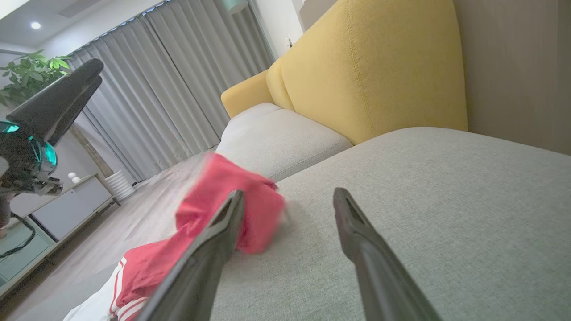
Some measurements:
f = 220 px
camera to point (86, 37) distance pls ~281.8 cm
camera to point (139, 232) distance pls ~164.5 cm
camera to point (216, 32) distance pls ~308.9 cm
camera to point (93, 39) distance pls ~284.3 cm
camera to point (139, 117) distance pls ~331.9 cm
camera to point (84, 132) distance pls ~303.5 cm
